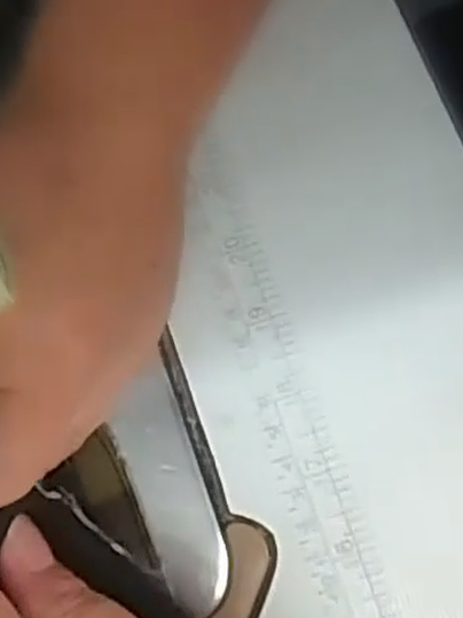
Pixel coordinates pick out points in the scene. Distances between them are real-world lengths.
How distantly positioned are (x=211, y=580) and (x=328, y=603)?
0.119 feet

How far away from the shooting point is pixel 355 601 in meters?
0.268

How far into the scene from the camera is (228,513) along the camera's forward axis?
0.271m

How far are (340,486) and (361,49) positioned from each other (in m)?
0.154

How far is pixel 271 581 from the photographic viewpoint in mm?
268

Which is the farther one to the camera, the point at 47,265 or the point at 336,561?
the point at 336,561

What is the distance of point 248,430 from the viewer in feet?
0.897

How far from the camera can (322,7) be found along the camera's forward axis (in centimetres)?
28.8

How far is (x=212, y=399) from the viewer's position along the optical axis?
10.82 inches

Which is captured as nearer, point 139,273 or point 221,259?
point 139,273

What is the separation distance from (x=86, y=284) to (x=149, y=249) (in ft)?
0.074

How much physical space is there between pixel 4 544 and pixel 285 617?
0.092m

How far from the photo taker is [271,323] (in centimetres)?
27.6

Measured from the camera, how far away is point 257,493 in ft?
0.891

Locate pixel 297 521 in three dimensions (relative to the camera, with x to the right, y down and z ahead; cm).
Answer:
(2.0, 6.5, 27.0)

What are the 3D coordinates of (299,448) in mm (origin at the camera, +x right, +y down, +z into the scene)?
(21, 44, 272)

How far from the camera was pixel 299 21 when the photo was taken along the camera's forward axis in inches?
11.28

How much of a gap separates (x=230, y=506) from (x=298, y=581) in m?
0.030

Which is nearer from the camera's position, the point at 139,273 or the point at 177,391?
the point at 139,273

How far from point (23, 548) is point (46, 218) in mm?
92

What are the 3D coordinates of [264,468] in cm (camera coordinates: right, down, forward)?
(1.0, 5.0, 27.2)
